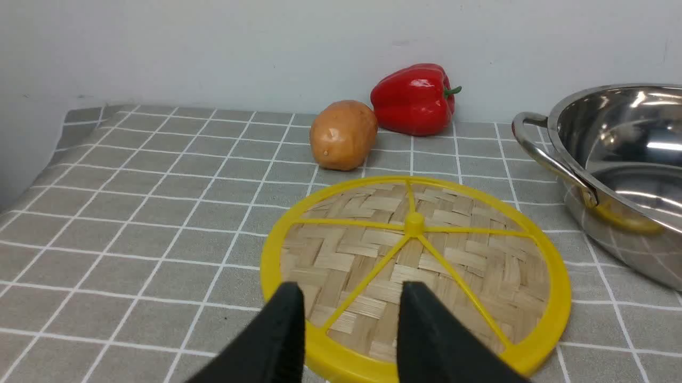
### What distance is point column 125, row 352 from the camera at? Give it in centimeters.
Estimated at 30.2 cm.

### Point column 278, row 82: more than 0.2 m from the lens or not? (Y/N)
Y

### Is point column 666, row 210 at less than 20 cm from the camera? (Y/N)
N

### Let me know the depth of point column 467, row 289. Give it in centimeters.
It's about 30.8 cm away.

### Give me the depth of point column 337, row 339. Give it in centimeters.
About 28.9 cm from the camera.

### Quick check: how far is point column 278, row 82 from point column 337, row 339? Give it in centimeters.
Around 37.0 cm.

